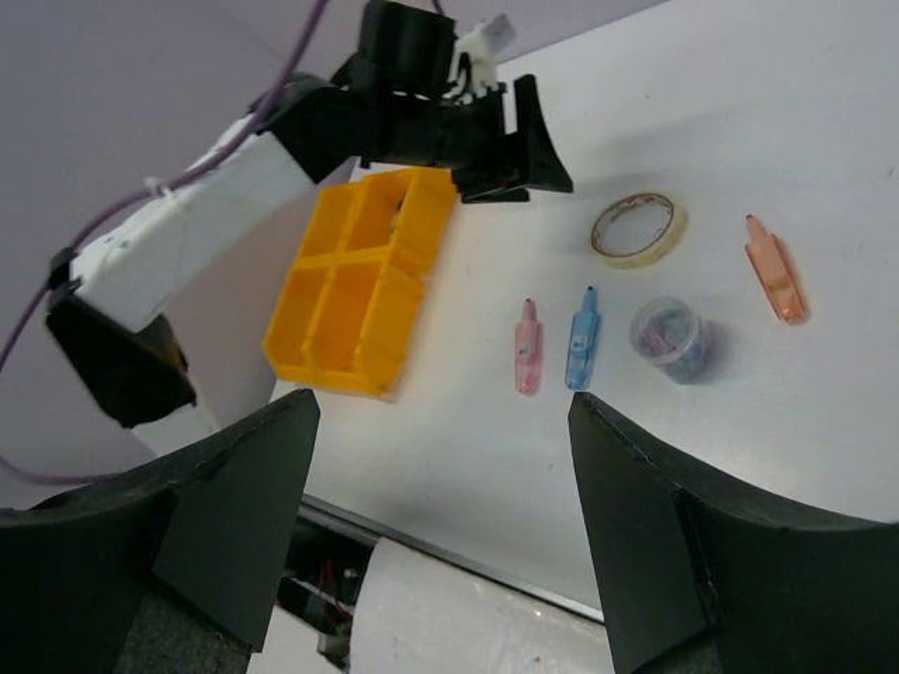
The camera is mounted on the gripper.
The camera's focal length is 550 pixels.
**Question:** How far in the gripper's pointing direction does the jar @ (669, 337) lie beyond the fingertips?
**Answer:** Looks like 222 mm.

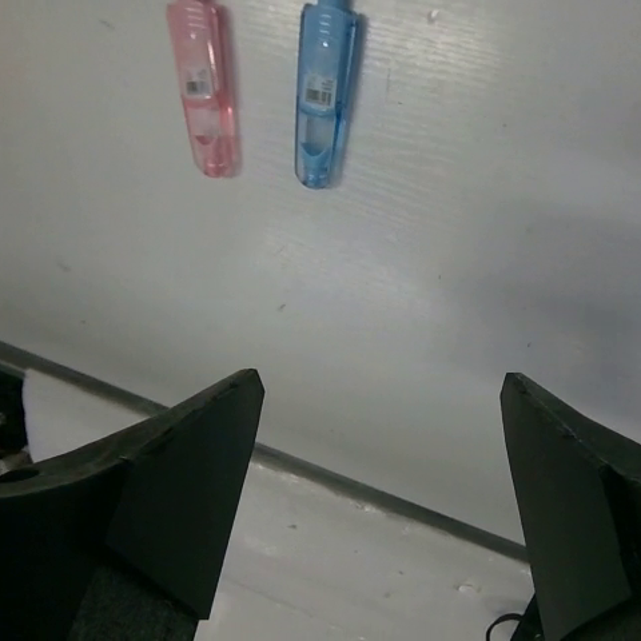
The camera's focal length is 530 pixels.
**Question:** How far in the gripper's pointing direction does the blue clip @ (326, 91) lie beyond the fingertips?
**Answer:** Looks like 159 mm.

